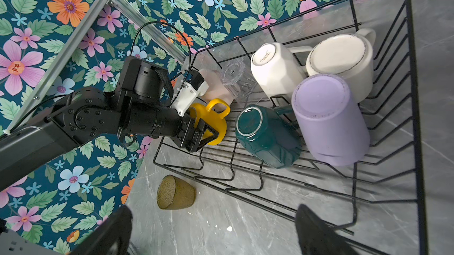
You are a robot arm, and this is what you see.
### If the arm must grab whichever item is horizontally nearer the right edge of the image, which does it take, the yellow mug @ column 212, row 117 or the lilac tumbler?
the lilac tumbler

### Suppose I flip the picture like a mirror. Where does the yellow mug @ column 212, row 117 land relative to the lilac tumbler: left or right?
right

